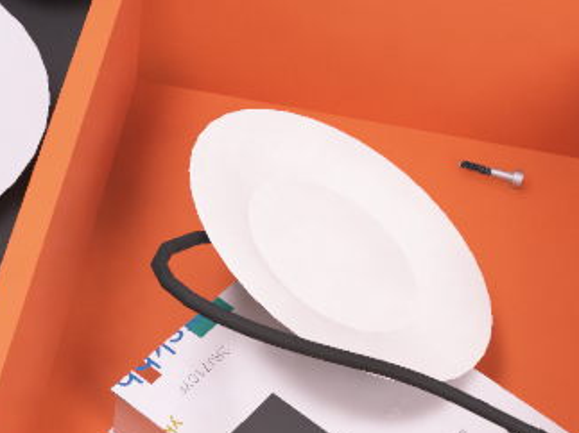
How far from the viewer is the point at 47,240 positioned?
2.065ft

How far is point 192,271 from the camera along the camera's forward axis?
2.529ft

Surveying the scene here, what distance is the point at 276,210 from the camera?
720 millimetres

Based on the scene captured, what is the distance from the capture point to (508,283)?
79.2cm

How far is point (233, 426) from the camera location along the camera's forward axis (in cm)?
66.7

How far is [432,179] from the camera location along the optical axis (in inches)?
33.00

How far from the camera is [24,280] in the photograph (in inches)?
23.79

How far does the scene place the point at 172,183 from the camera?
2.660 ft

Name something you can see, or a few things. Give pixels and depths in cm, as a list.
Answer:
- plate [339, 242]: 73.1 cm
